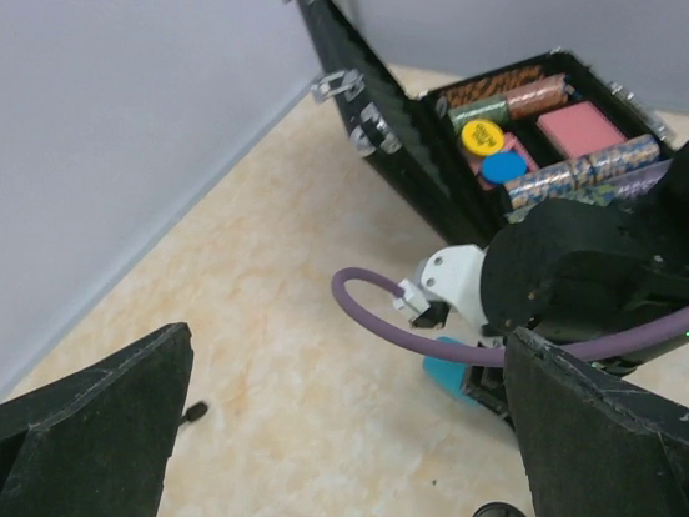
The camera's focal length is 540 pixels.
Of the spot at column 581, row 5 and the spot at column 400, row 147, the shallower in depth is the spot at column 400, row 147.
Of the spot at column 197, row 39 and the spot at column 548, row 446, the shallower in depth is the spot at column 548, row 446.
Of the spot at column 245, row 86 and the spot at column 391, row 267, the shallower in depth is the spot at column 391, row 267.
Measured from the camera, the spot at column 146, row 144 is 69.6cm away.
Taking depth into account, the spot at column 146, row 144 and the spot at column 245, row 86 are 18.2cm apart.
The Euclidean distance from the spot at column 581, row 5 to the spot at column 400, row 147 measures 45.2cm.
